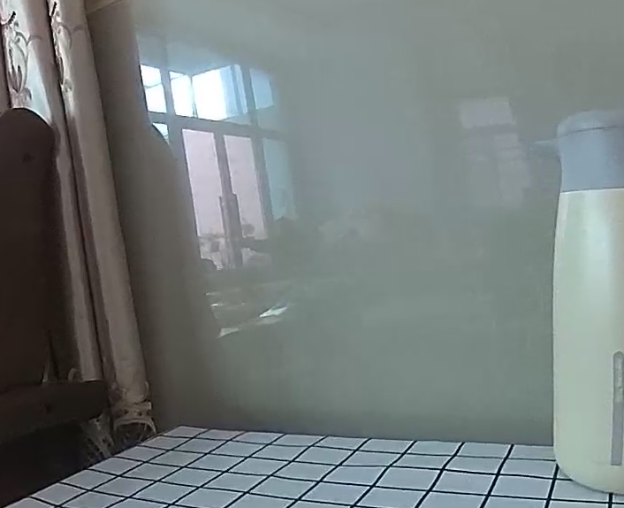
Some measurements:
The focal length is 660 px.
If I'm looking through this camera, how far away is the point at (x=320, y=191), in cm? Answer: 67.7 cm
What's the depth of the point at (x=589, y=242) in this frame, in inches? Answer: 17.4 in
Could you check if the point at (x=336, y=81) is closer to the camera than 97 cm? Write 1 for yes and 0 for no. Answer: 1
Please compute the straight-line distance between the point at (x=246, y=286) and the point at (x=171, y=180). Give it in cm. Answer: 15.5 cm
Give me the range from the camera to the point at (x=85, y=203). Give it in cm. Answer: 75.1 cm
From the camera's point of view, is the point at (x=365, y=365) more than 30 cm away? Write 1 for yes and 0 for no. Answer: 1
